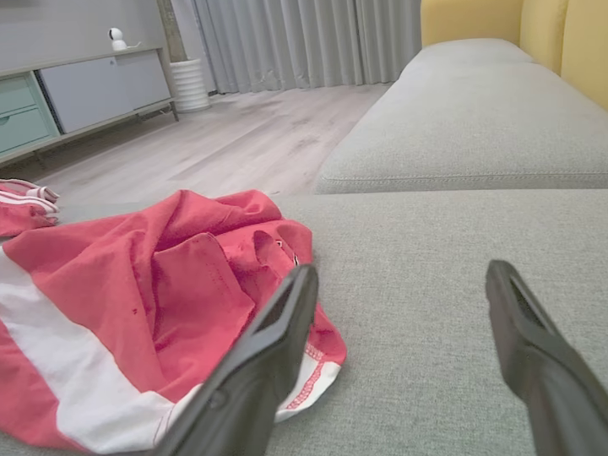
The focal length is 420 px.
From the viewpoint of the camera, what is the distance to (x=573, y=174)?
1.715ft

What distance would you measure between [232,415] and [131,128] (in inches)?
136.62

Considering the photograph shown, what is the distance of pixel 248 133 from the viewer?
102.62 inches

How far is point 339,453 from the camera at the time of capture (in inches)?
7.46

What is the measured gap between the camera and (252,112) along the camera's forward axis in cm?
322.7

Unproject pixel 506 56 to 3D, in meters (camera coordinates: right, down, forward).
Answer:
(0.796, -0.693, 1.546)

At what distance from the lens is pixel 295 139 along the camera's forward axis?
2.294 metres

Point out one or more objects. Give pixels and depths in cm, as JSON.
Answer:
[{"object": "garment", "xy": [109, 293], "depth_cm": 27.4}]

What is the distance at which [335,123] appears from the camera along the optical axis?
2501 mm

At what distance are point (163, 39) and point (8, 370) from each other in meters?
3.791

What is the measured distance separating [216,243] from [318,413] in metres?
0.121

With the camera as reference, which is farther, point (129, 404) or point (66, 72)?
point (66, 72)

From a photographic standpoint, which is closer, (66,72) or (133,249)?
(133,249)

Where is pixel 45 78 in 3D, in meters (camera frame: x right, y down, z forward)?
(-1.256, -0.734, 2.345)

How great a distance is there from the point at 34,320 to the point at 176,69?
11.151ft

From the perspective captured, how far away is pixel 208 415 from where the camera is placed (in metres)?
0.070

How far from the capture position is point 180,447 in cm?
6.5

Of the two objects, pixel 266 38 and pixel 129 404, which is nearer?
pixel 129 404
